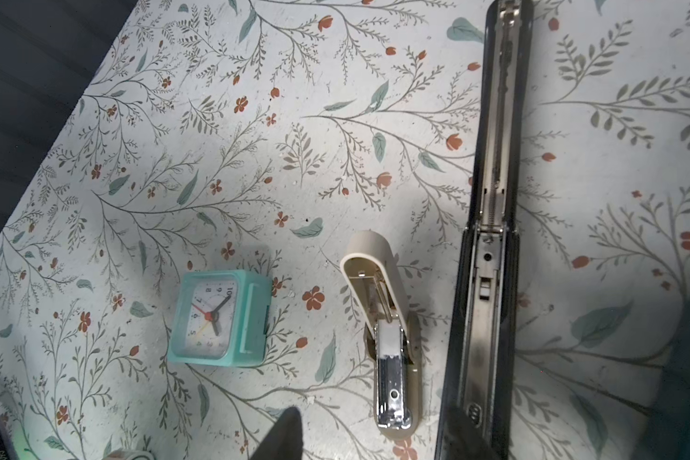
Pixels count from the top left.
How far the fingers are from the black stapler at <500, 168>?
0.138 m
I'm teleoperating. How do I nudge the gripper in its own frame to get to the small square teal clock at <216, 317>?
Left by 0.108 m, down by 0.054 m, forward by 0.116 m
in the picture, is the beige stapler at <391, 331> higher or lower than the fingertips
Higher
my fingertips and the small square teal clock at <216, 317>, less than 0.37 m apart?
Yes
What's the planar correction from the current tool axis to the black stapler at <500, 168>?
Right by 0.072 m, up by 0.046 m
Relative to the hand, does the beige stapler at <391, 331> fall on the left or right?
Right
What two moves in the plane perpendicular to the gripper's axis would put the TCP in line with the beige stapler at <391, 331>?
Right by 0.012 m, down by 0.033 m
